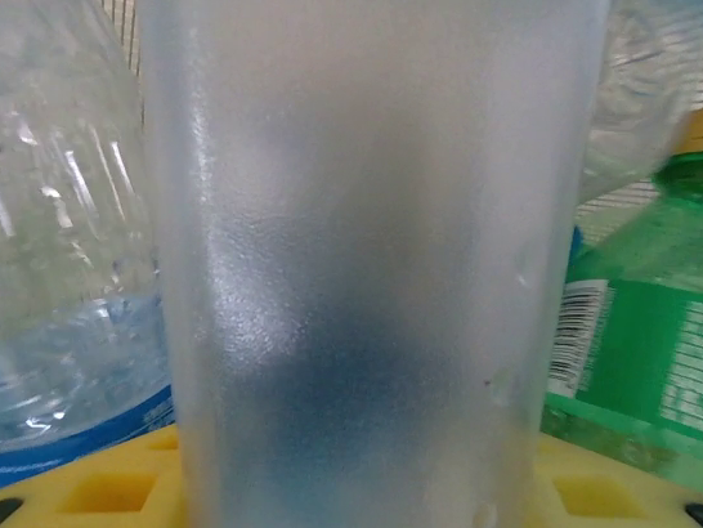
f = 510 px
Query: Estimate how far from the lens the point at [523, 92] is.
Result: approx. 2.1 in
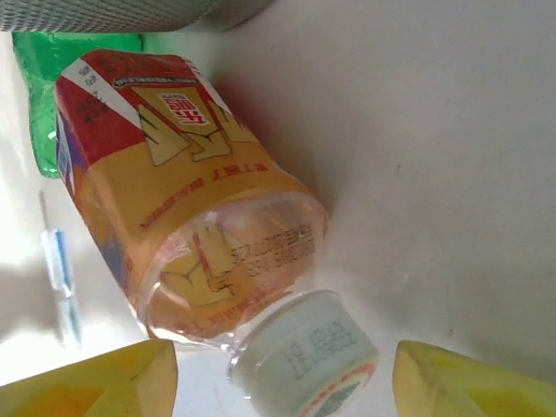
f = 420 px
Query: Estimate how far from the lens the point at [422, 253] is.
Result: approx. 3.9 in
